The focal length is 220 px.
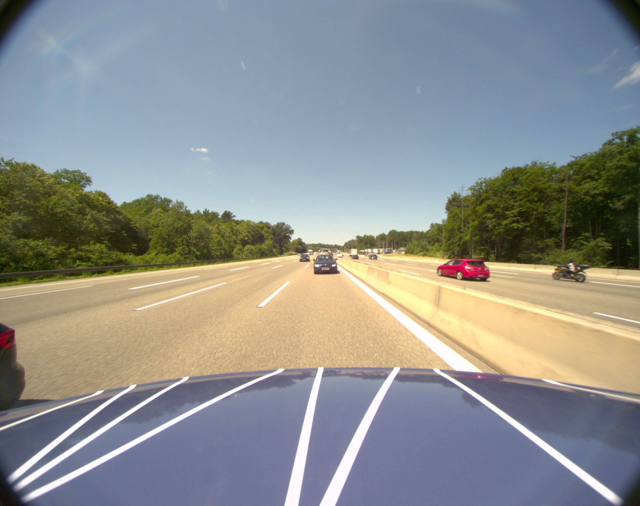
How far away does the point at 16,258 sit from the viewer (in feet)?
60.8

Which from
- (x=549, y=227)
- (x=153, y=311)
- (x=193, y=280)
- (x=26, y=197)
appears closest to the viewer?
(x=153, y=311)

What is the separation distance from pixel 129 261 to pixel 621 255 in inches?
3855

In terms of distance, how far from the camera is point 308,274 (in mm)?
17397

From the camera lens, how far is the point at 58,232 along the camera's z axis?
73.3 feet

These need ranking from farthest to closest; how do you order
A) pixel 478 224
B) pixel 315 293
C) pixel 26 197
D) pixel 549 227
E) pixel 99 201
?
pixel 478 224, pixel 549 227, pixel 99 201, pixel 26 197, pixel 315 293

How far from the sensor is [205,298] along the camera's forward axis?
8781 mm

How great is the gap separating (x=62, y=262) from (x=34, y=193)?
24.0 ft

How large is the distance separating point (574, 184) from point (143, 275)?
7575cm

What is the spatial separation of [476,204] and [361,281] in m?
74.8

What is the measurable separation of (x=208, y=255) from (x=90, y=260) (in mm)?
23385

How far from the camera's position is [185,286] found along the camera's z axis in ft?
41.0

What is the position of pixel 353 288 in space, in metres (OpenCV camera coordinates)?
(1.50, 1.51, 10.31)

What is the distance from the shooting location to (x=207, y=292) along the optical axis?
33.4 feet

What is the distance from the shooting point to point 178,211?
43846 mm

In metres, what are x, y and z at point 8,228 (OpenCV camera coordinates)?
(-26.28, -2.29, 18.86)

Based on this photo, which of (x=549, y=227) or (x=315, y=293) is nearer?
(x=315, y=293)

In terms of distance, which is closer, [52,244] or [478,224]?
[52,244]

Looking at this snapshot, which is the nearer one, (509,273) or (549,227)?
(509,273)

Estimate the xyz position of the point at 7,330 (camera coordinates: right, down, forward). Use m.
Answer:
(-2.84, 0.67, 2.04)

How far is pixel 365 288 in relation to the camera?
33.5ft

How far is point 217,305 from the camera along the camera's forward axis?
7581 millimetres

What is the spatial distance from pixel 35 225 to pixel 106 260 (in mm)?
5934
